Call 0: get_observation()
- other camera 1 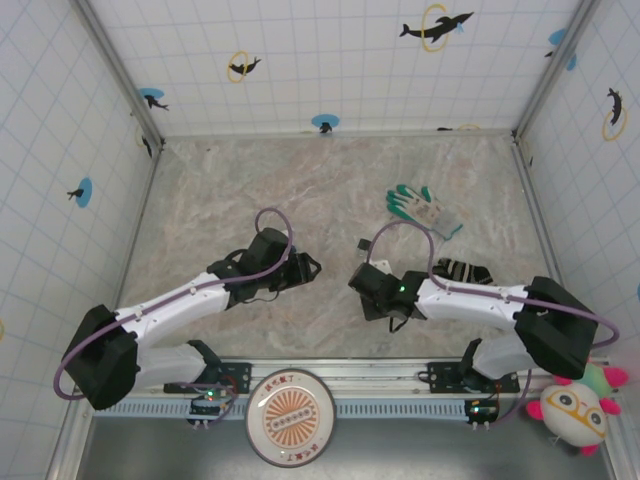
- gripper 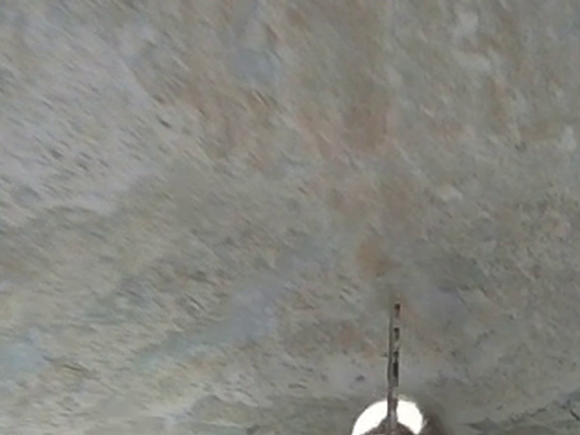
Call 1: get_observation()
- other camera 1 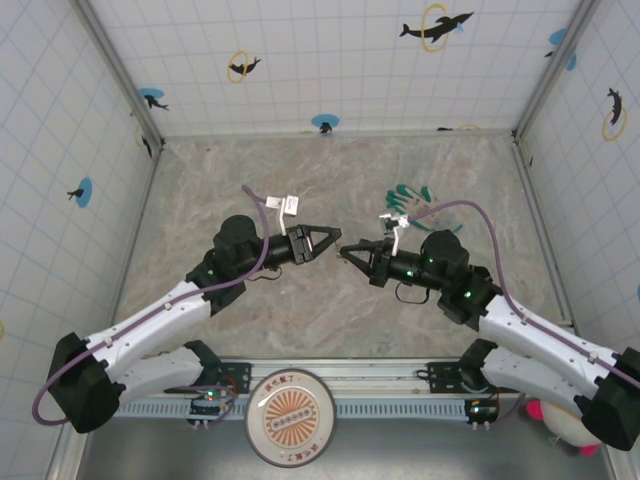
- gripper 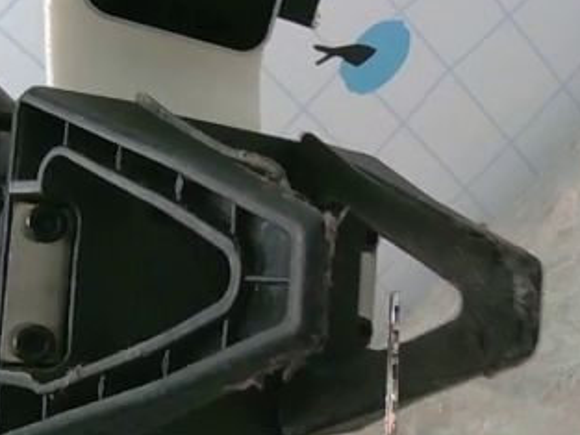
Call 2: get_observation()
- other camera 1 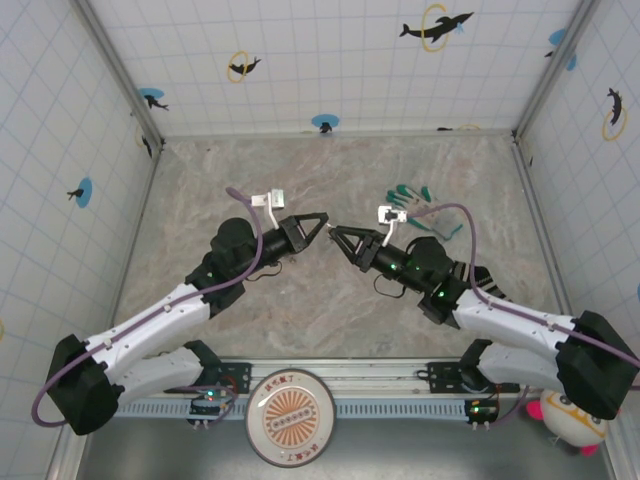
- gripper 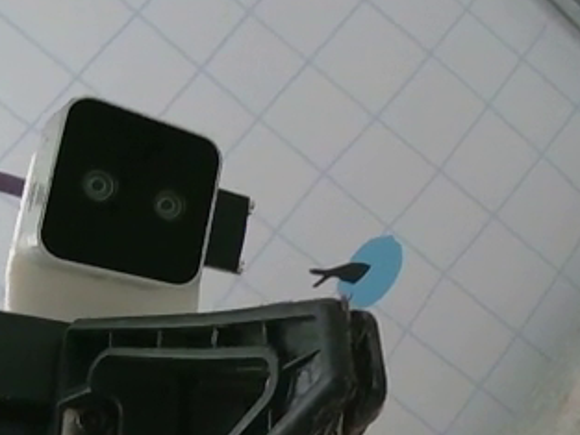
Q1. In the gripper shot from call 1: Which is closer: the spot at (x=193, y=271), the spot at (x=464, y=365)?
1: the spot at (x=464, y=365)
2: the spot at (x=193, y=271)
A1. 1

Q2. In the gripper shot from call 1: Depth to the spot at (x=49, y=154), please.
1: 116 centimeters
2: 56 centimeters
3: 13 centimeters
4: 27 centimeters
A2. 3

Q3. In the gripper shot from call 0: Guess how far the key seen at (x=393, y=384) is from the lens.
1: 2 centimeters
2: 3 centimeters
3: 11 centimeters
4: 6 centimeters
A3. 3

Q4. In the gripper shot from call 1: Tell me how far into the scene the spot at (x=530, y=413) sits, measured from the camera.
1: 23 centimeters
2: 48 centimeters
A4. 2

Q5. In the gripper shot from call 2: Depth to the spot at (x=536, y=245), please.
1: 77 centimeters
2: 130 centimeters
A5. 1

